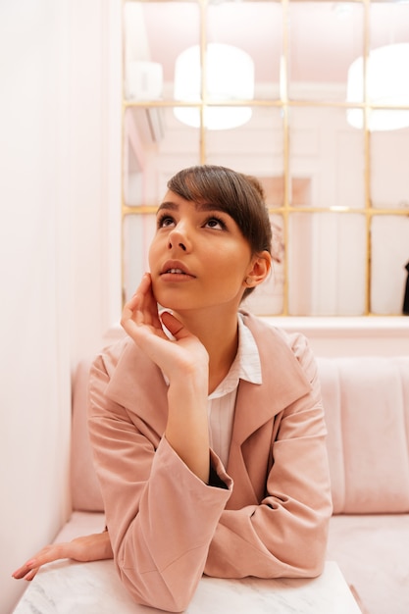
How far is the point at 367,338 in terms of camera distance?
175 cm

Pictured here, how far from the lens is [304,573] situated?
0.79 m

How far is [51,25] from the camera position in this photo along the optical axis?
54.4 inches

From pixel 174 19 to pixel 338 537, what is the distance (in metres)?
1.90

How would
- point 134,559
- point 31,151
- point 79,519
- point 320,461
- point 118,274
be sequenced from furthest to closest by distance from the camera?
point 118,274 → point 79,519 → point 31,151 → point 320,461 → point 134,559

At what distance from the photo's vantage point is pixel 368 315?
6.09 ft

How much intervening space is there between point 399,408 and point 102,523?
1.03 m

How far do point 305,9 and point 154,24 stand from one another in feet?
1.92

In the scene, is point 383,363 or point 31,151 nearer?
point 31,151

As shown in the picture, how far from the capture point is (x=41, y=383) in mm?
1301

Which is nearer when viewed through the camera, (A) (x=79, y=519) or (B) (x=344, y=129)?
(A) (x=79, y=519)

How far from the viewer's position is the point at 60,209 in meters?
1.47

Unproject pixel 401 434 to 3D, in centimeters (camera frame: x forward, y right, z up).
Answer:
(154, 65, -42)

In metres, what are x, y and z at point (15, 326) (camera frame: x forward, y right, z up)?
(1.09, -0.44, -0.04)

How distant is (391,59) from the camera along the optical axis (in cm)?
183

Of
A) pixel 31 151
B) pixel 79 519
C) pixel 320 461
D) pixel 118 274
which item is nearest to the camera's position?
pixel 320 461

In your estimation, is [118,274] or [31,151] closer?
[31,151]

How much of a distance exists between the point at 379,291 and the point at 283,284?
385 millimetres

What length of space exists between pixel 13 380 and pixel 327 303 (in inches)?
47.8

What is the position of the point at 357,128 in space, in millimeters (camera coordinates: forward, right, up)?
(1829, 600, 699)

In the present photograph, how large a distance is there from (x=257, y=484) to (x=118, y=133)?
4.43 feet

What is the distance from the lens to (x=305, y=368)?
1.05 m

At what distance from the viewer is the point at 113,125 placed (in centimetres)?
174
